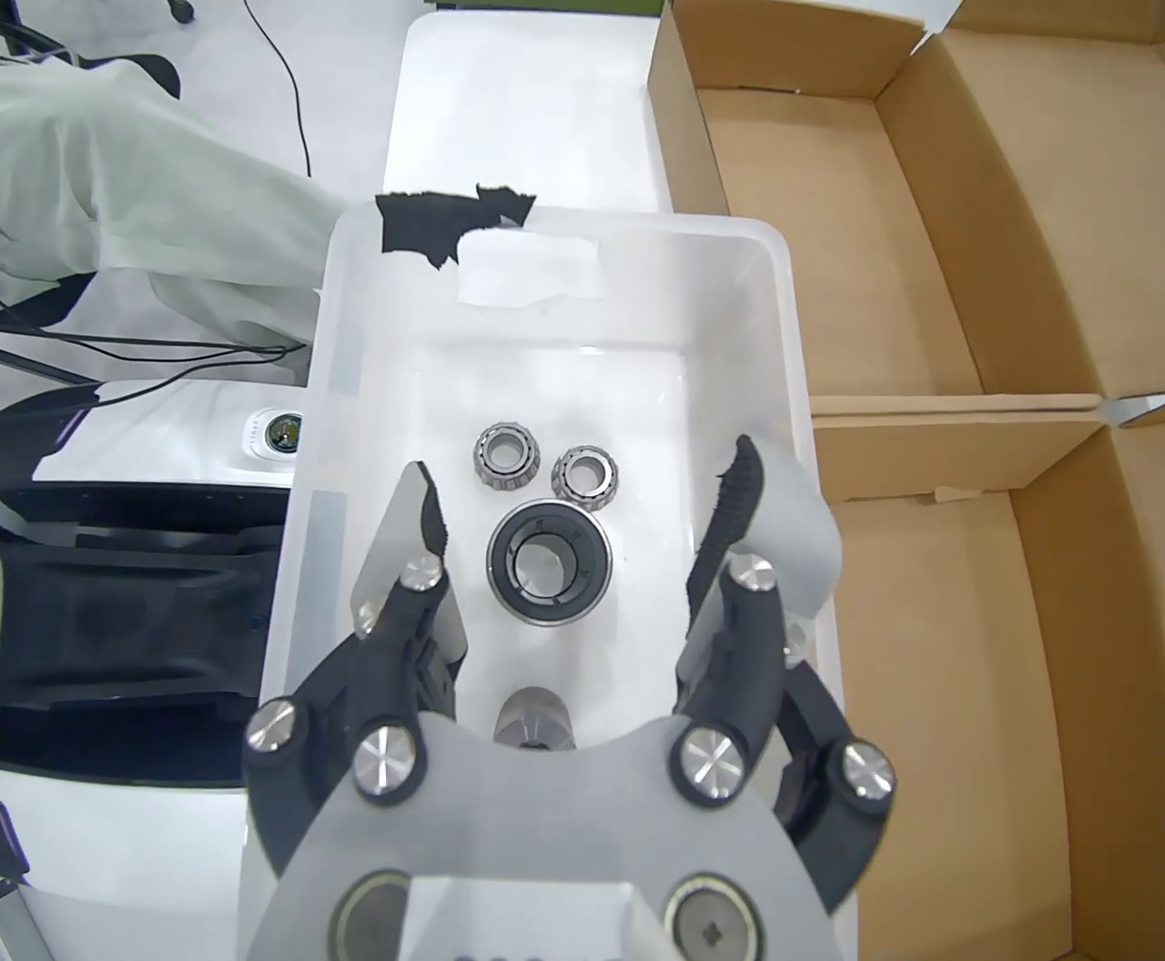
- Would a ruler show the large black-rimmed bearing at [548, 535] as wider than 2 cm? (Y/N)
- Y.
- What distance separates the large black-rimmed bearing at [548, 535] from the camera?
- 195 mm.
